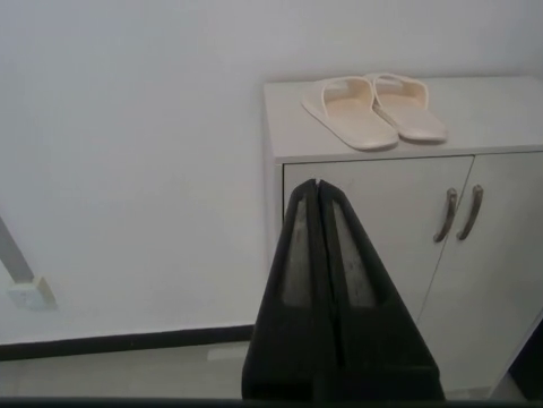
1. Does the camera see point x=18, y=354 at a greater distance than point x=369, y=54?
Yep
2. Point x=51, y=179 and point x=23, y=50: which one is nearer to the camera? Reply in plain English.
Point x=23, y=50 is nearer.
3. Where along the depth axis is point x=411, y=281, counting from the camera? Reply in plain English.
Maybe 51.8 centimeters.
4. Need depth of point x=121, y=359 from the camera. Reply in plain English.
Its depth is about 89.3 centimeters.
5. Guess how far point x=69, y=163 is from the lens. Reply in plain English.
Somewhere near 63.0 centimeters.
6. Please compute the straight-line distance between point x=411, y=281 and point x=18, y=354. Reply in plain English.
Around 90.4 centimeters.
